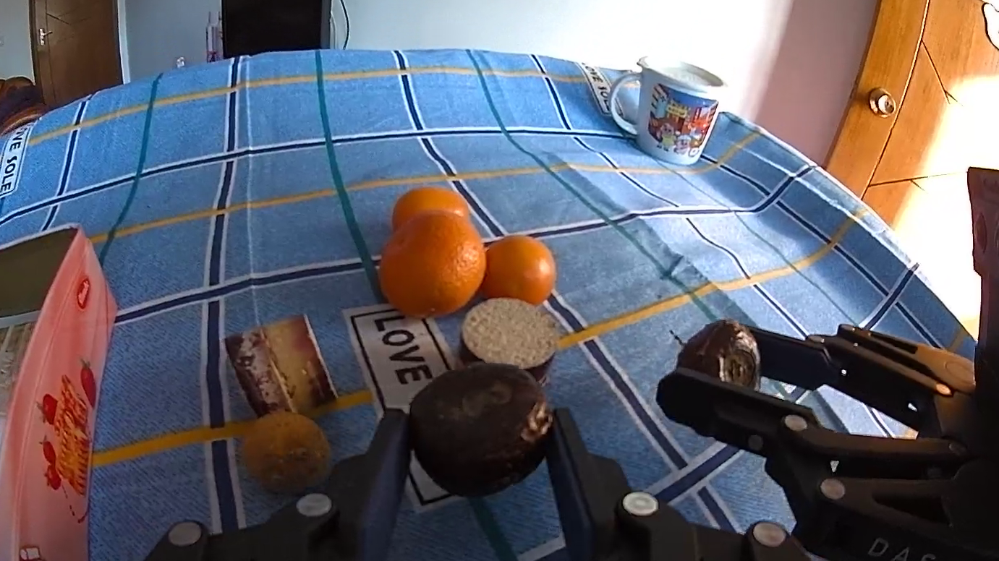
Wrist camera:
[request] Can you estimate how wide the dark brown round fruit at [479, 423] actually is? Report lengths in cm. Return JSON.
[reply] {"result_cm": 4}
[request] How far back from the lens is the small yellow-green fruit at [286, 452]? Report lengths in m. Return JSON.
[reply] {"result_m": 0.11}
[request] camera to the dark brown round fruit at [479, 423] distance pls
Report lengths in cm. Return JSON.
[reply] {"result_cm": 11}
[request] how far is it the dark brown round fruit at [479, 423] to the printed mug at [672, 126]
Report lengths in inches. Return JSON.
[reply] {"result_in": 16}
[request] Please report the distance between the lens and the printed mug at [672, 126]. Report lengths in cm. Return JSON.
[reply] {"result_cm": 38}
